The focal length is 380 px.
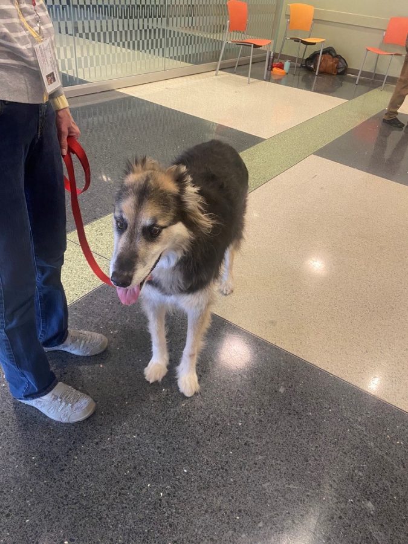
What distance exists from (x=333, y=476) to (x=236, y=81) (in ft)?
20.0

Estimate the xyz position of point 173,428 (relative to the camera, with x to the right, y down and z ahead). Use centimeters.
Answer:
(-12, 61, 148)

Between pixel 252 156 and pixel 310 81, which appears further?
pixel 310 81

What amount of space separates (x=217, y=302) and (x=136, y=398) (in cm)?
73

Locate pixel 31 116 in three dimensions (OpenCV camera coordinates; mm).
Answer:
(-462, -418, 1010)

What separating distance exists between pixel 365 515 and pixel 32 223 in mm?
1515

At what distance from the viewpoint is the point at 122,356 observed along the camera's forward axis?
1740mm

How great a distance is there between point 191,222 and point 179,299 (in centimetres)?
33

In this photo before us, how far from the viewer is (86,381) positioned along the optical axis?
1612 millimetres

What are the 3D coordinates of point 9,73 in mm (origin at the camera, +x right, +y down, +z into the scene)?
(-465, -474, 898)

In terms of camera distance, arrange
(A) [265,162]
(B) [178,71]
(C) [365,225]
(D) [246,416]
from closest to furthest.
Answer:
(D) [246,416] < (C) [365,225] < (A) [265,162] < (B) [178,71]

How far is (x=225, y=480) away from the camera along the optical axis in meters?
1.33

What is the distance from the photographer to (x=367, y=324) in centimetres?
205

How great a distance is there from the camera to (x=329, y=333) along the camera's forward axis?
1.97 m

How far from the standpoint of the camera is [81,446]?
4.53ft

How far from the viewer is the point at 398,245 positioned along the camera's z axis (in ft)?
8.89

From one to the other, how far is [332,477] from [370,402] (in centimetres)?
41

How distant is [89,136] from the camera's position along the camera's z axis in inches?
145

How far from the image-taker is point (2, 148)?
3.12 ft

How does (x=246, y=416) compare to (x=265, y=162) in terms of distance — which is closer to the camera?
(x=246, y=416)

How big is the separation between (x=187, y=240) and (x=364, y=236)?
6.26 feet

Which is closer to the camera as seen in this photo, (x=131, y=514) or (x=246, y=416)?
(x=131, y=514)

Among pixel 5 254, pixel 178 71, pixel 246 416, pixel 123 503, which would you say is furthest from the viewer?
pixel 178 71
